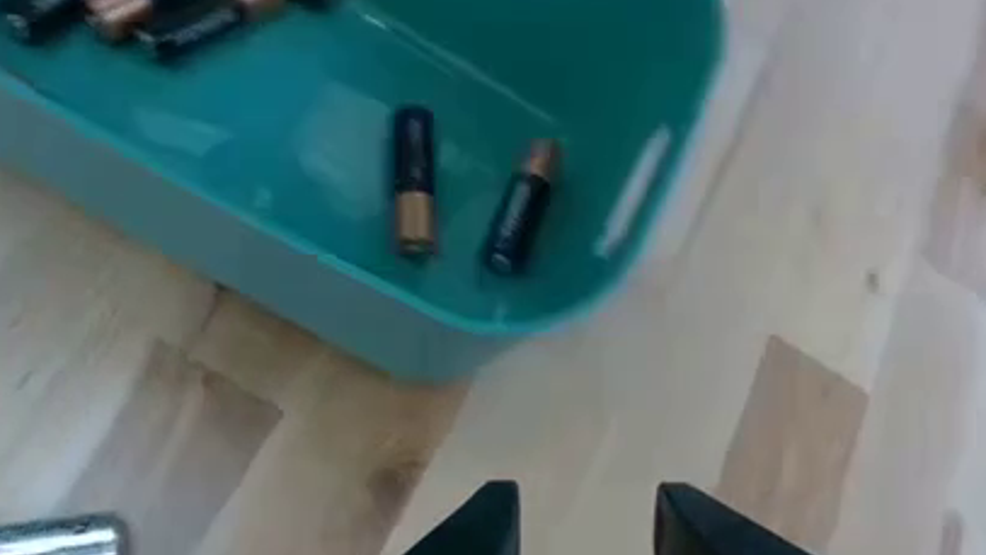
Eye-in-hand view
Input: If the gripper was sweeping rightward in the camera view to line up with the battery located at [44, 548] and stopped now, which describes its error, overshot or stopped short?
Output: Overshot.
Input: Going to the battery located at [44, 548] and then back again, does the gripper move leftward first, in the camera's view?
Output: Yes.
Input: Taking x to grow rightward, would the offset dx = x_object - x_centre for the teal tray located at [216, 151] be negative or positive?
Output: Negative.
